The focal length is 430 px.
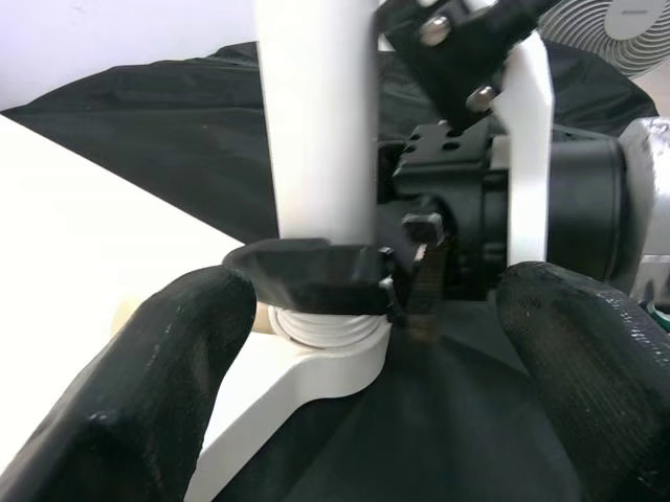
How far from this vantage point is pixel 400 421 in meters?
0.179

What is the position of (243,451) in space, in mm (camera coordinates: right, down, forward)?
(-36, 78, 164)

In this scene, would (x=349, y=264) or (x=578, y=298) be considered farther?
(x=349, y=264)

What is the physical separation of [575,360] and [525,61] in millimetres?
69

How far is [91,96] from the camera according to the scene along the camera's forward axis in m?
0.445

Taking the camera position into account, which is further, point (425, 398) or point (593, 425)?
point (425, 398)

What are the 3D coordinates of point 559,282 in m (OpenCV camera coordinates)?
(0.042, 0.006, 0.080)

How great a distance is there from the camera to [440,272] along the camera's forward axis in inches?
5.06

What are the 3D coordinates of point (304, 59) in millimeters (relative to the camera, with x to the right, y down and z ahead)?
(-10, -55, 124)

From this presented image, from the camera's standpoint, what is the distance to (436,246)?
0.428 feet

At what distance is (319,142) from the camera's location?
0.136 m

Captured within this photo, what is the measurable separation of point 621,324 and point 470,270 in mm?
67

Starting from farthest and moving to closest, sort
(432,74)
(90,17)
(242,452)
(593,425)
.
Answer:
1. (90,17)
2. (242,452)
3. (432,74)
4. (593,425)

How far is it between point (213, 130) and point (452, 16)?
338mm

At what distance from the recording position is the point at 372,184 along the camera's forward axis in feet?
0.496

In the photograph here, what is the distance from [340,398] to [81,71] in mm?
464

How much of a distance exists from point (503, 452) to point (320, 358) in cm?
8.0

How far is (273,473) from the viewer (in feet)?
0.551

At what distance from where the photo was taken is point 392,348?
0.206 m

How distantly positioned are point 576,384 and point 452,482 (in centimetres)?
11.1

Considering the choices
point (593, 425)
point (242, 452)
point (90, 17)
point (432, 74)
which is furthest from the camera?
point (90, 17)

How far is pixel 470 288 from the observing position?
5.38 inches

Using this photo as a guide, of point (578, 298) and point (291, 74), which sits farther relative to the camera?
point (291, 74)
